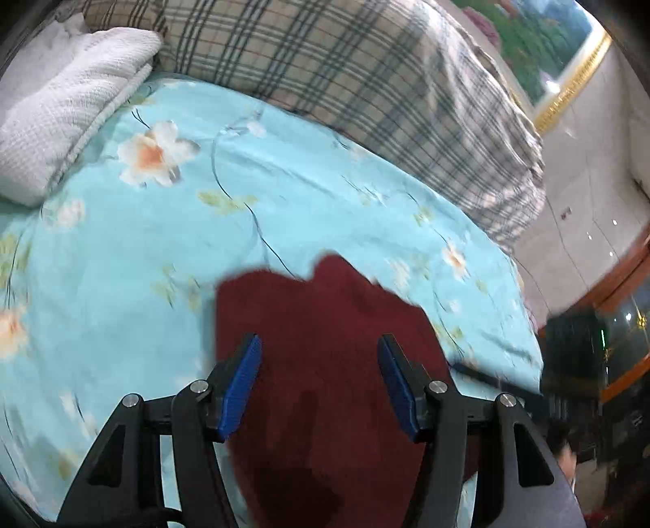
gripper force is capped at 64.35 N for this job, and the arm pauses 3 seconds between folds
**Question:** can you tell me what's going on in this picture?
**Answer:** an open gripper with blue pads is over a dark red cloth lying on a light blue floral sheet, with plaid fabric and a folded white cloth nearby.

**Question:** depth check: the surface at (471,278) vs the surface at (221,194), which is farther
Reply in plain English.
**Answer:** The surface at (471,278), it's more distant.

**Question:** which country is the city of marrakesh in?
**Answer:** it's in morocco

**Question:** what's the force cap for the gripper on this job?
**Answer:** the gripper force is capped at 64.35 N.

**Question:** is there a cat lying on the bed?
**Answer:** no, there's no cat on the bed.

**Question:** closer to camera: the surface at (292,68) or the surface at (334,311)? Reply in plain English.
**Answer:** That would be the surface at (334,311).

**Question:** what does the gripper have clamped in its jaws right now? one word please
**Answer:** nothing

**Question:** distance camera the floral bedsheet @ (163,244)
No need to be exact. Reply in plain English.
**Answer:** Around 0.19 m.

